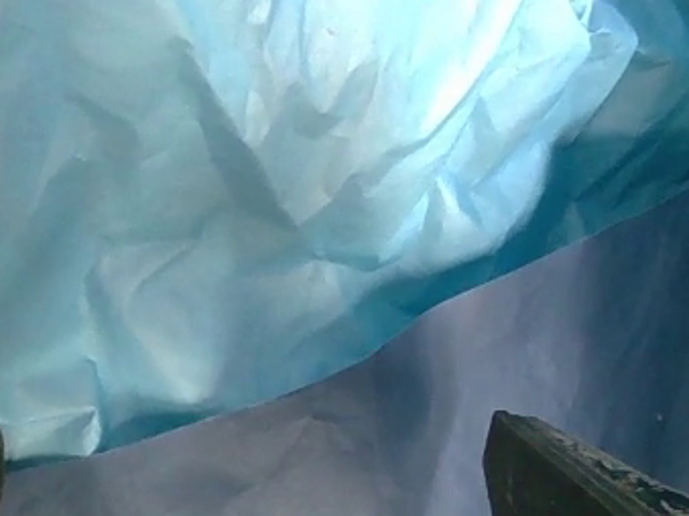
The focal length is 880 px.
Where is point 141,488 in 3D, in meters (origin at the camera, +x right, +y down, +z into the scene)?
(-0.036, 0.041, 0.151)

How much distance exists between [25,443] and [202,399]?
0.031m

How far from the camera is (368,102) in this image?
14.7cm

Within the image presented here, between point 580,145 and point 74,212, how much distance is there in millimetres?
91

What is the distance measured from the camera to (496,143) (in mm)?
158

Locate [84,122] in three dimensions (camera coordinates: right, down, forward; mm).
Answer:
(-40, -21, 132)

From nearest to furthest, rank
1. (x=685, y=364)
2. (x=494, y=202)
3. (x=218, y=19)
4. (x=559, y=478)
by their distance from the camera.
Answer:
(x=559, y=478)
(x=218, y=19)
(x=494, y=202)
(x=685, y=364)

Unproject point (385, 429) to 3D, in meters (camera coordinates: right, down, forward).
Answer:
(0.007, 0.033, 0.165)

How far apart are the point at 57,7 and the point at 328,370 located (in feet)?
0.248

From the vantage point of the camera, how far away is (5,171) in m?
0.129

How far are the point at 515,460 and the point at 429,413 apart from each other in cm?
3.4

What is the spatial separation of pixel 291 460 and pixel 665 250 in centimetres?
8.4

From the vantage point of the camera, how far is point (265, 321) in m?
0.151

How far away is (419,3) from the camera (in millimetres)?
147

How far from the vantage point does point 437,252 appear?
159 mm

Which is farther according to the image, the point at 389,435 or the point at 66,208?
the point at 389,435

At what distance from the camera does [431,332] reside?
0.533ft

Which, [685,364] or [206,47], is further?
[685,364]

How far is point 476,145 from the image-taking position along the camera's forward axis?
15.7 centimetres

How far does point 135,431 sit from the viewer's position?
0.147 meters

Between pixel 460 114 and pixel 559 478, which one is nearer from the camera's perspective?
pixel 559 478

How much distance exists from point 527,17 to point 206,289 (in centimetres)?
7.1

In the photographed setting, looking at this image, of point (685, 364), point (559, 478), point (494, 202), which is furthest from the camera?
point (685, 364)
